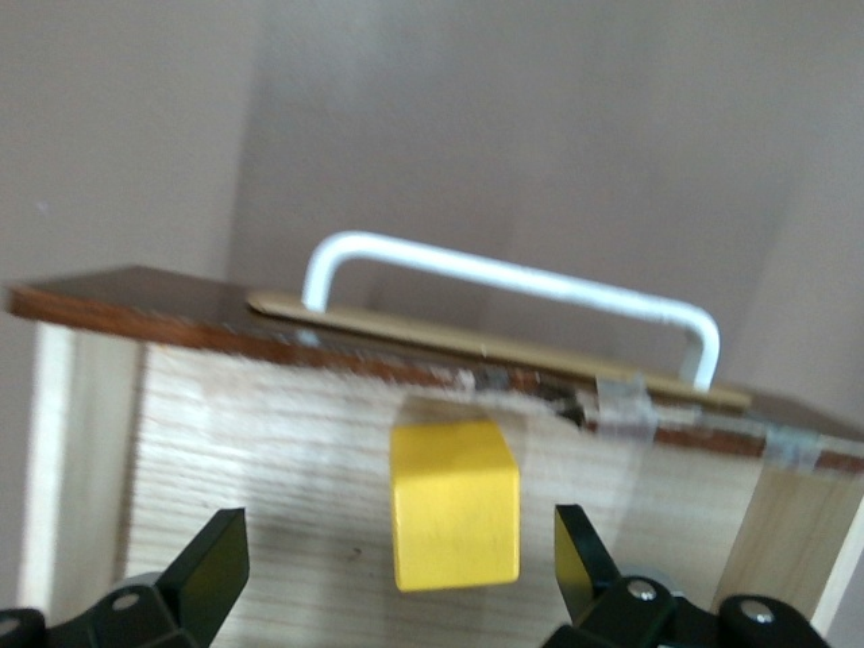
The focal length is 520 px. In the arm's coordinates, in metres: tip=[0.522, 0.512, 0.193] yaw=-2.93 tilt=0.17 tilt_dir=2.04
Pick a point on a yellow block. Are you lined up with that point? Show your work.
Yellow block: pixel (454, 471)
Spot straight below the gripper: (402, 408)
Gap right in the image ~ 0.019 m
Gap up in the image ~ -0.005 m
Image right, in the arm's axes = (cos(yaw), sin(yaw)) = (cos(-2.93), sin(-2.93)) = (-0.978, -0.210)
Image up, in the arm's axes = (-sin(yaw), cos(yaw)) = (0.210, -0.978)
Move = gap right * image right + gap up * image up = 0.019 * (-0.978, -0.210) + (-0.005) * (0.210, -0.978) = (-0.020, 0.001) m
Goal = tip + move = (0.522, 0.512) + (-0.020, 0.001) = (0.502, 0.513) m
Length of the move = sqrt((-0.020)**2 + 0.001**2) = 0.02002 m
Lined up (within 0.02 m)? 0.02002 >= 0.02, so no
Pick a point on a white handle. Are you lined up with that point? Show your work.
White handle: pixel (343, 246)
Spot straight below the gripper: (402, 408)
Gap right in the image ~ -0.020 m
Gap up in the image ~ 0.078 m
Image right, in the arm's axes = (cos(yaw), sin(yaw)) = (cos(-2.93), sin(-2.93)) = (-0.978, -0.210)
Image up, in the arm's axes = (-sin(yaw), cos(yaw)) = (0.210, -0.978)
Move = gap right * image right + gap up * image up = -0.020 * (-0.978, -0.210) + 0.078 * (0.210, -0.978) = (0.036, -0.072) m
Goal = tip + move = (0.522, 0.512) + (0.036, -0.072) = (0.558, 0.440) m
Length of the move = sqrt(0.036**2 + (-0.072)**2) = 0.080 m
Lined up (within 0.02 m)? 0.080 >= 0.02, so no
